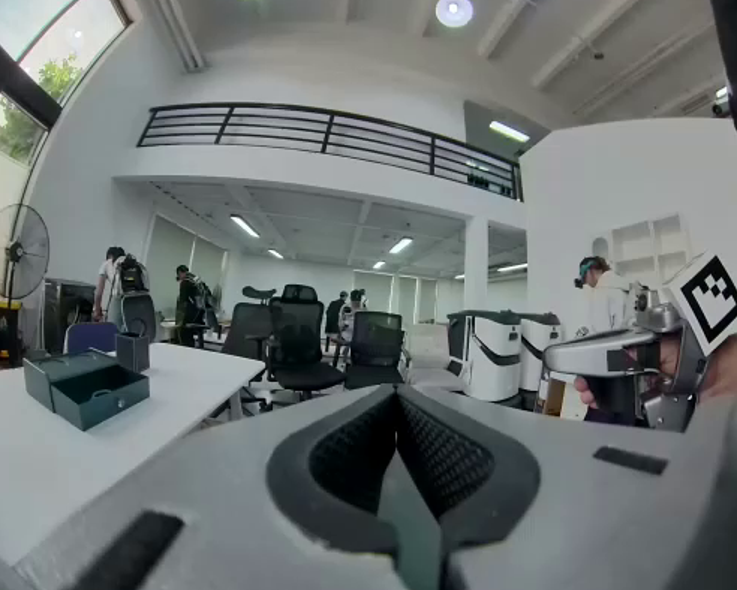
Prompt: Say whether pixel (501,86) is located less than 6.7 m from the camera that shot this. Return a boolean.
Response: True

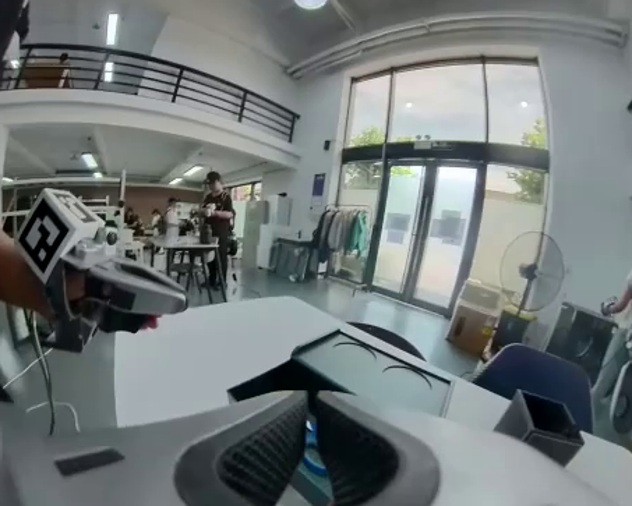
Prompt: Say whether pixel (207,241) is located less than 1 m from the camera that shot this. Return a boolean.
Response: False

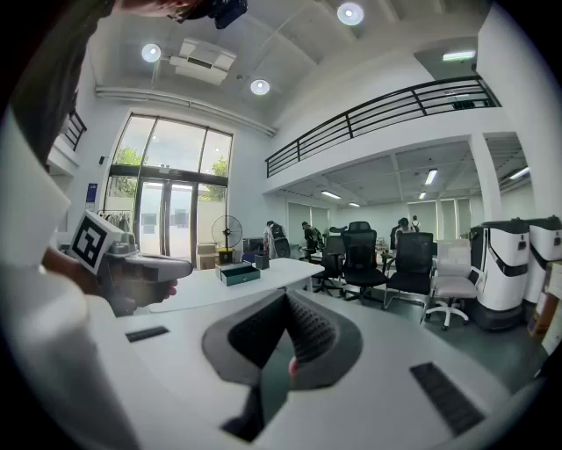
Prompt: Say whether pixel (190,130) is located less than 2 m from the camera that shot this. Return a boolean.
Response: False

